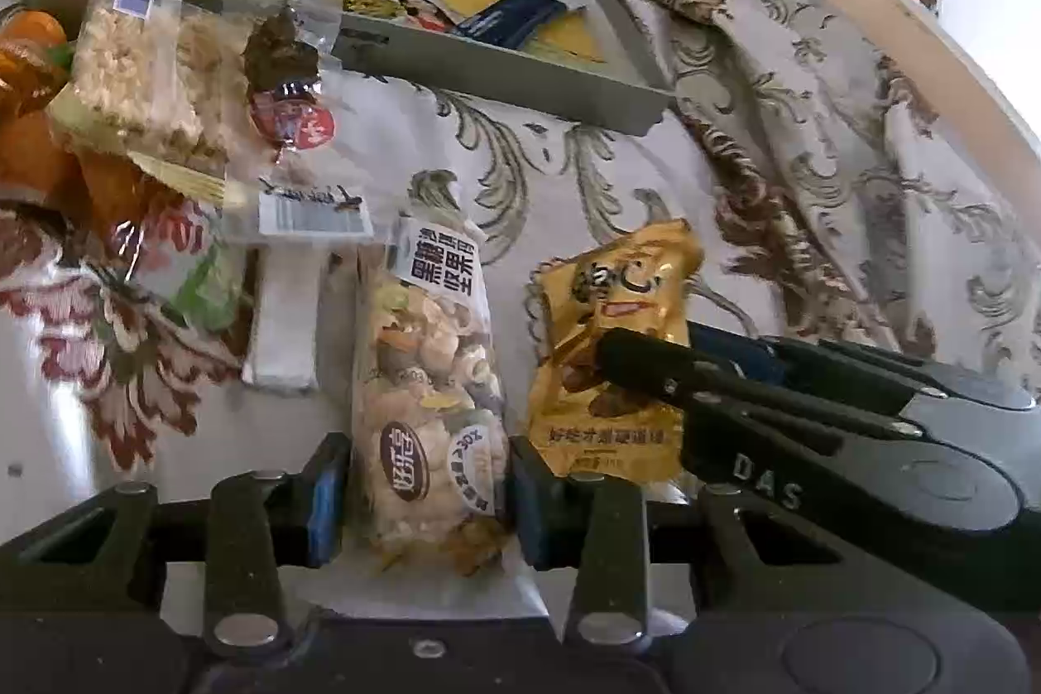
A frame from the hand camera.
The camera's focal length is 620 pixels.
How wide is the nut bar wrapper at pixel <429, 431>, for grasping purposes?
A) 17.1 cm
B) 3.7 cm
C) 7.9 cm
B) 3.7 cm
